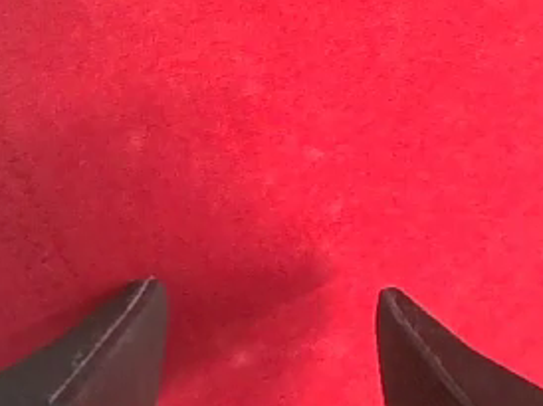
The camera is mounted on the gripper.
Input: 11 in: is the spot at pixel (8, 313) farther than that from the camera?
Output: no
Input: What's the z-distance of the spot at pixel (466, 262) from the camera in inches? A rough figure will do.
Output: 7
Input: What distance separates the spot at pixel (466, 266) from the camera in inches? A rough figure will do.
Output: 7
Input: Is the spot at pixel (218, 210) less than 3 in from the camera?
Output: no
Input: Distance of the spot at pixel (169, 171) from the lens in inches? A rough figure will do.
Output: 6
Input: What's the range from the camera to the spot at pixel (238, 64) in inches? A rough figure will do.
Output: 5
